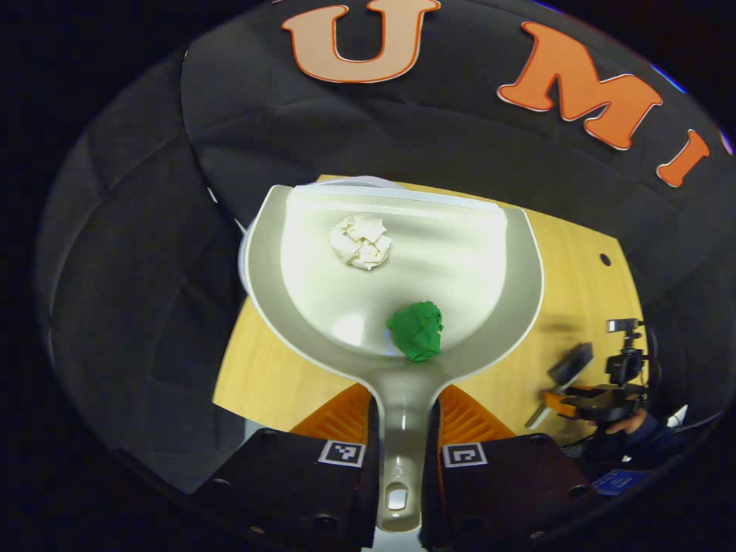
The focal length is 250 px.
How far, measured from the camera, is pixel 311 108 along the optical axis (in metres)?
0.40

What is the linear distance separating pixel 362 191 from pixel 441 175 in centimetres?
44.3

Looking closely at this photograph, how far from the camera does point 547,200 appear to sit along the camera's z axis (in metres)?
0.49

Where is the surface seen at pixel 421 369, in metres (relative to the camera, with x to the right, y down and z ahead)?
(0.029, 0.060, 0.127)

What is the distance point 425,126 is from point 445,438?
0.54 m

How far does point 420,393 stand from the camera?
0.351 feet

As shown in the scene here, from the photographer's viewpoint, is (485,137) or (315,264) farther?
(485,137)

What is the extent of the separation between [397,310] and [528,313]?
0.09 meters

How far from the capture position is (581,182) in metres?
0.39

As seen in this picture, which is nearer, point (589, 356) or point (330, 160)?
point (589, 356)

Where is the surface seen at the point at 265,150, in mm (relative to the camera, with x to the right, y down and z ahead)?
(-280, -369, 526)

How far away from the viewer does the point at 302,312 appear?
0.518 feet

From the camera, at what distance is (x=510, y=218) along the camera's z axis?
0.17m

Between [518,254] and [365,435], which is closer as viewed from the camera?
[365,435]

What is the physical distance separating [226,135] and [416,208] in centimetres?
63.7

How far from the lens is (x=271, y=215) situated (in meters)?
0.16

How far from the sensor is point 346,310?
0.16 metres

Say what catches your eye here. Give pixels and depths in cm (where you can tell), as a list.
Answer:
- white paper ball (360, 241): 16.7 cm
- white bin (248, 261): 13.3 cm
- broom (571, 363)
- grey dustpan (494, 307): 15.4 cm
- green paper ball (416, 330)
